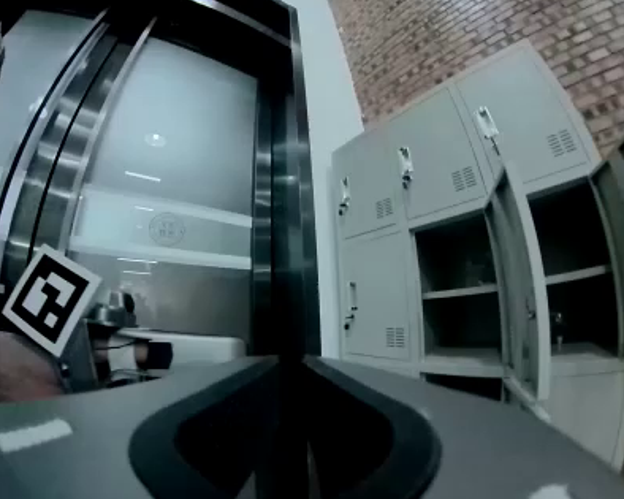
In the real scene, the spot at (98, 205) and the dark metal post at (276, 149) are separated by 33 inches, point to point.
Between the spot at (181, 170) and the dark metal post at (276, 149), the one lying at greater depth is the dark metal post at (276, 149).
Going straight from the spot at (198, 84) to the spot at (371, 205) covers 42 inches.
